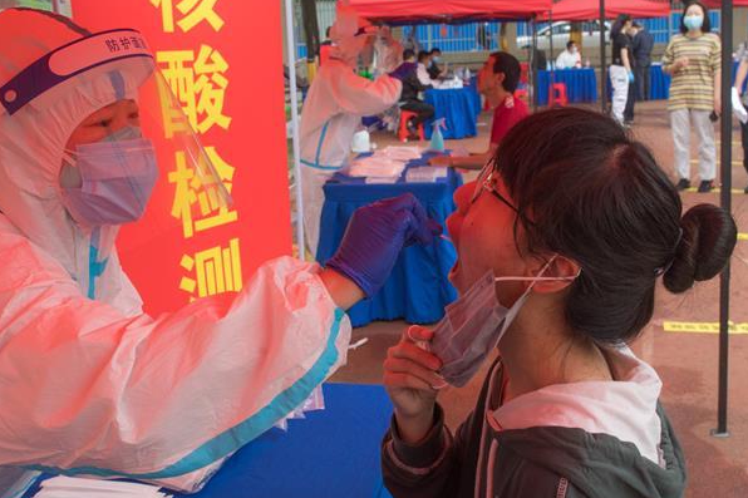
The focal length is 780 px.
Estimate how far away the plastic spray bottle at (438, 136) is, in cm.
629.7
